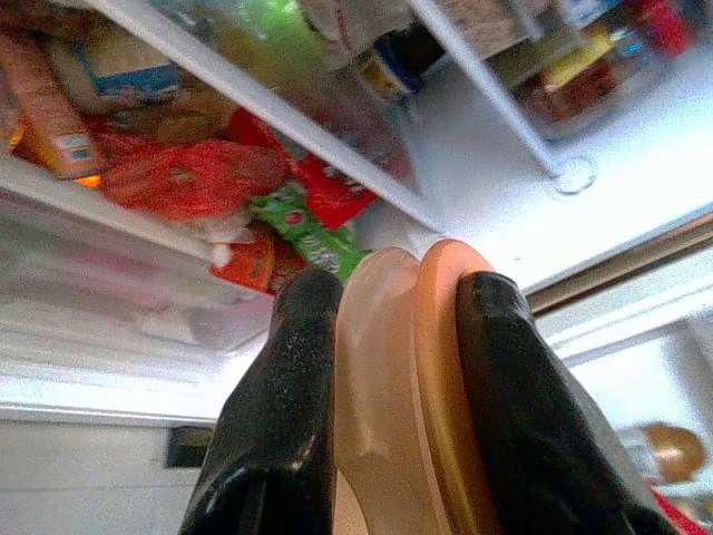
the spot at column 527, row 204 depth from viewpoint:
517 mm
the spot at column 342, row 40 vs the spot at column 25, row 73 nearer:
the spot at column 25, row 73
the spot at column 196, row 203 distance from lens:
458 mm
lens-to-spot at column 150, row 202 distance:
458 mm
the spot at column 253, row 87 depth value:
364 mm
